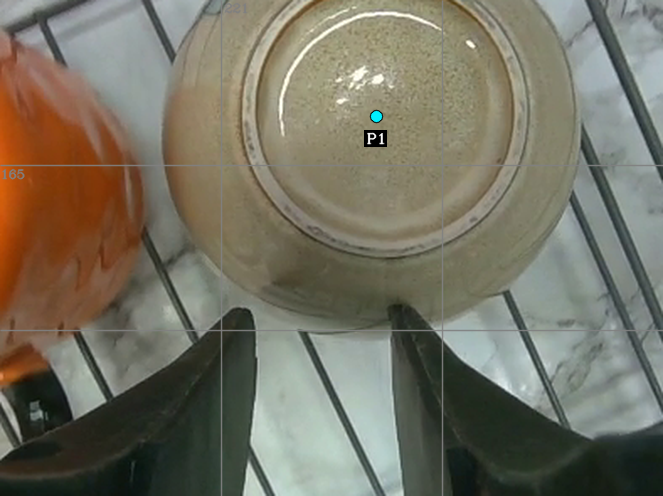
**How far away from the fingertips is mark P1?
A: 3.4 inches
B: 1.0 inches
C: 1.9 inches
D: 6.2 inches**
C

